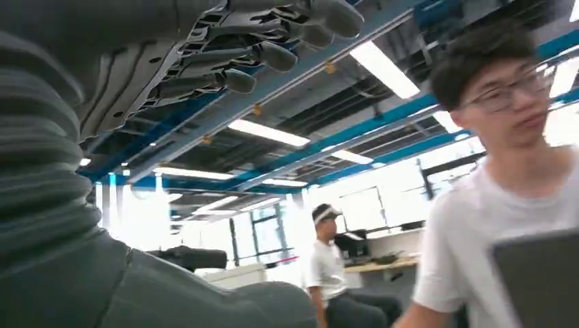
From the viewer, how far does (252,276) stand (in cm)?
56.7
